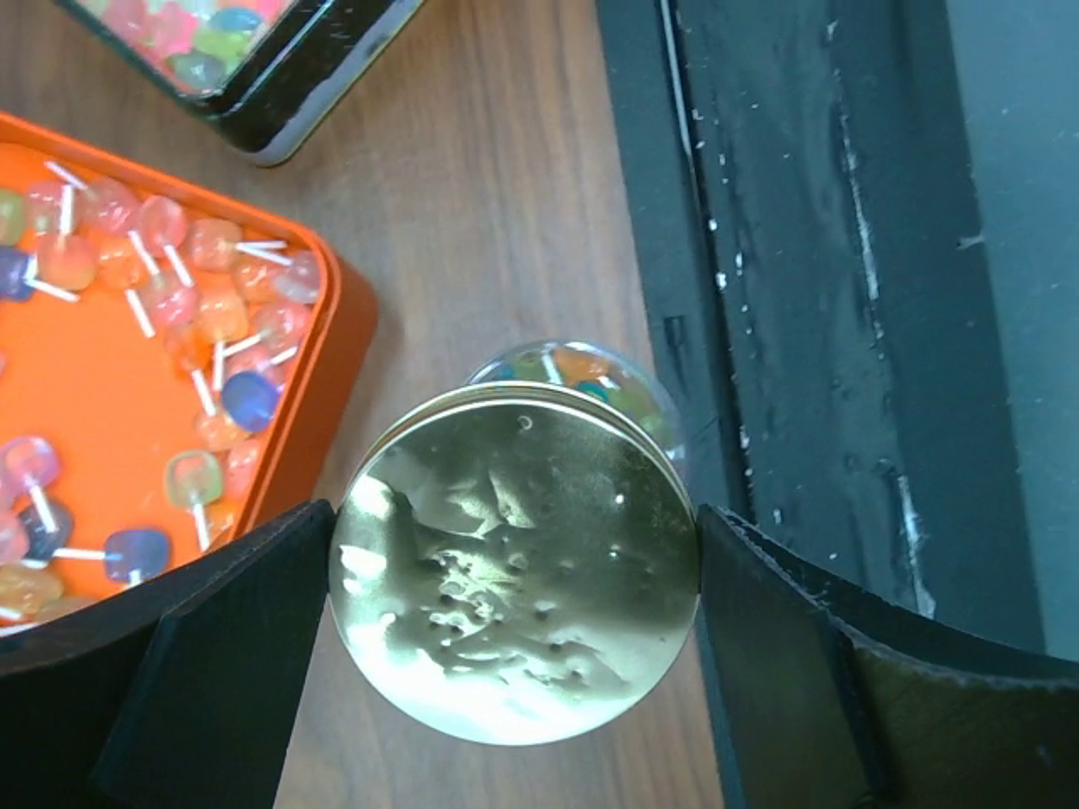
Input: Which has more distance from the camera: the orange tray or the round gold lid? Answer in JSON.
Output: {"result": "orange tray"}
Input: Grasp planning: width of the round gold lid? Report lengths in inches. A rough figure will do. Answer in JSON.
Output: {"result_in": 3}
